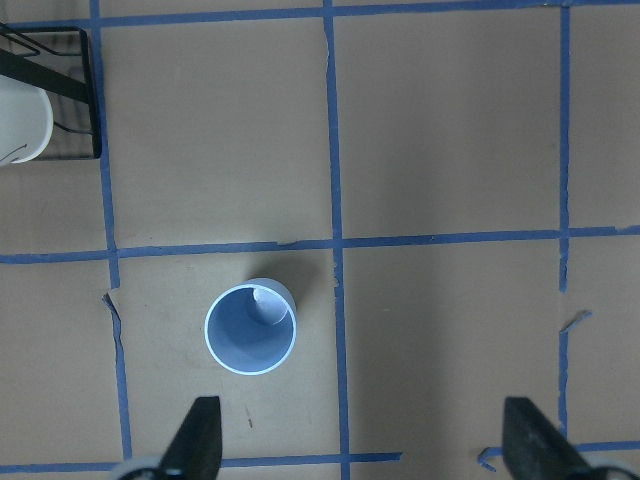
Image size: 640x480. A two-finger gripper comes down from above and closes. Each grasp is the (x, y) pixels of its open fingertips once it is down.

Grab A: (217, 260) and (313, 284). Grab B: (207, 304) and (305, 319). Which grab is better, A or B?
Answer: B

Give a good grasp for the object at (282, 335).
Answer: [[211, 299], [298, 345]]

